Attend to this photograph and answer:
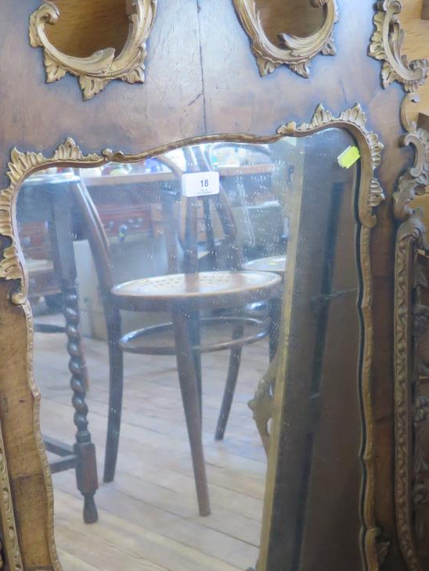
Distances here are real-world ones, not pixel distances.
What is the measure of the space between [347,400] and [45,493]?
1.52 feet

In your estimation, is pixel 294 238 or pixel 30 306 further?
pixel 294 238

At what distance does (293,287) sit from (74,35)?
0.42 m

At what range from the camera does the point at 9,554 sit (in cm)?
104

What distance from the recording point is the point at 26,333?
1.02m

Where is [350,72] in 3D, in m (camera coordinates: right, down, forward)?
(0.17, -0.27, 1.18)

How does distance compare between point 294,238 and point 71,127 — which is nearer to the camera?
point 71,127

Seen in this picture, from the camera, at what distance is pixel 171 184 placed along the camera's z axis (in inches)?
43.1

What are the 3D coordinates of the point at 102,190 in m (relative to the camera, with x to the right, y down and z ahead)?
(-0.13, -0.11, 1.05)

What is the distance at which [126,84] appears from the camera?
40.7 inches

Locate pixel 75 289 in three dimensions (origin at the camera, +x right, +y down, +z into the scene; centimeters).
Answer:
(-16, 0, 106)

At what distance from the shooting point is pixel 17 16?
0.96 m

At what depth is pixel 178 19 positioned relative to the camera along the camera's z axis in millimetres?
1054

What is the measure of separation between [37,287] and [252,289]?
0.95 feet

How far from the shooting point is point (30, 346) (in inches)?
40.1

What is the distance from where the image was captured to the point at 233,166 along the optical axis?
1.14 meters

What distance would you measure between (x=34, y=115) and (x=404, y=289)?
1.85 ft

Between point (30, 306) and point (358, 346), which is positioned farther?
point (358, 346)

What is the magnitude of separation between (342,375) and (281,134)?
1.16 ft

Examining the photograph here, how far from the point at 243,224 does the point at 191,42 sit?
0.23 m

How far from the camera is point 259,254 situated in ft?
3.86
